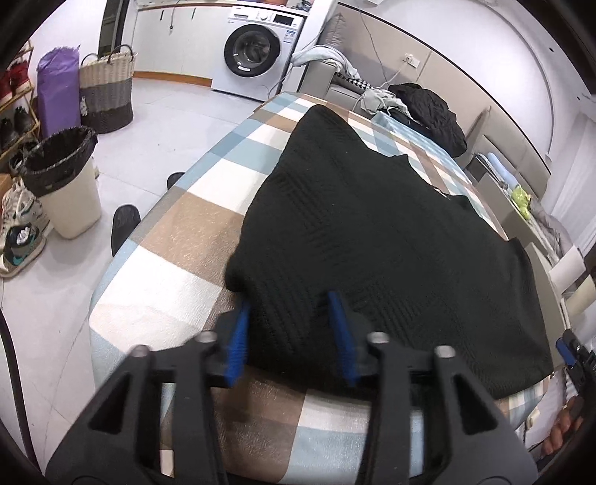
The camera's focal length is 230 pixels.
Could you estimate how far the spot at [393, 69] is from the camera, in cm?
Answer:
194.1 cm, roughly.
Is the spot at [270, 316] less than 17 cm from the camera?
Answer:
yes
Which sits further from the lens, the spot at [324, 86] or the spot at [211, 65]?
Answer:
I think the spot at [211, 65].
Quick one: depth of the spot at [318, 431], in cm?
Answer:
About 10.4 cm.
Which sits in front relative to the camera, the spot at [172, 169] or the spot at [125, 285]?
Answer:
The closer one is the spot at [125, 285].
